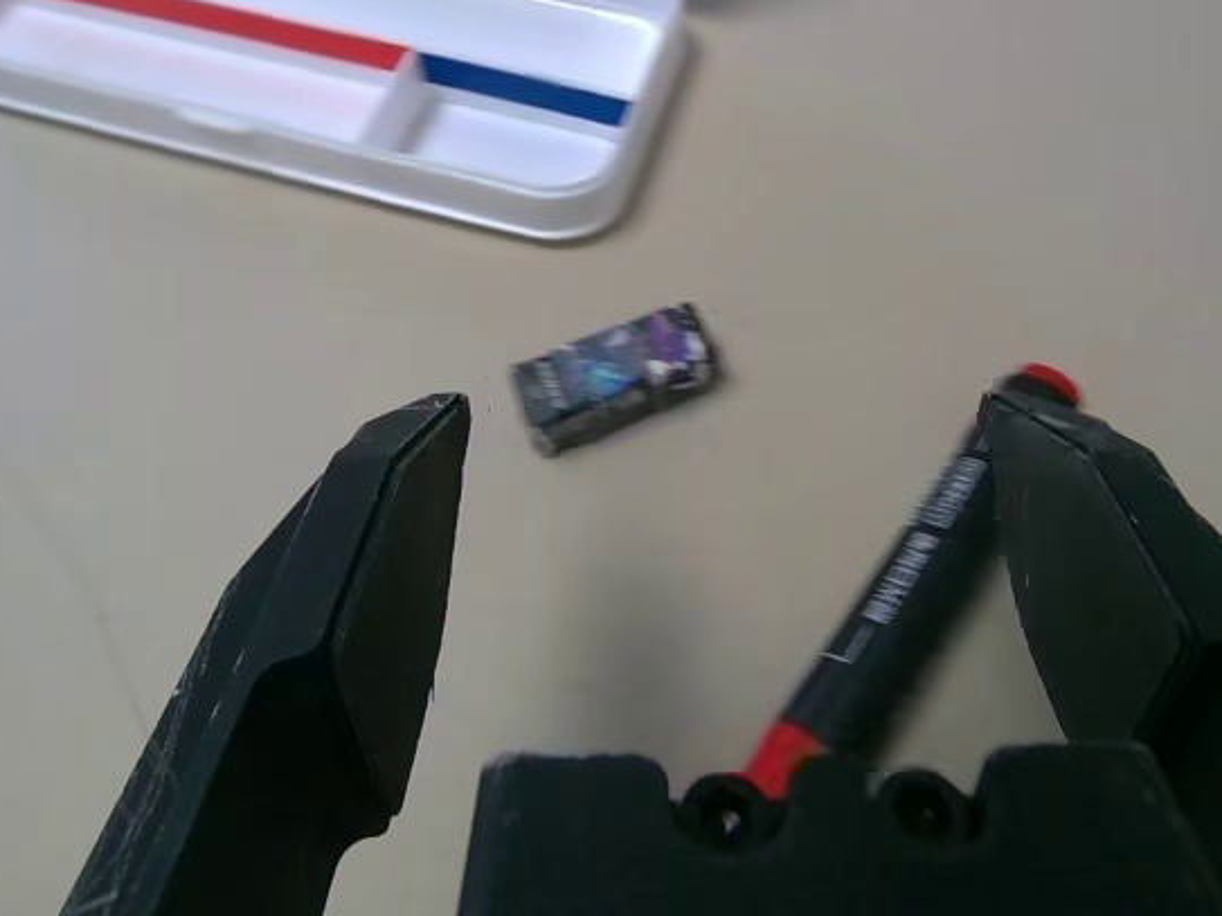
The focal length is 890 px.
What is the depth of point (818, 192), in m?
0.225
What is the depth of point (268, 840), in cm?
6.8
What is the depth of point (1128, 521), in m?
0.086
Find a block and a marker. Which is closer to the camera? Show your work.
Block: pixel (617, 376), depth: about 18.4 cm
Marker: pixel (894, 590), depth: about 15.9 cm
Compare the depths: 15.9 < 18.4
Answer: marker
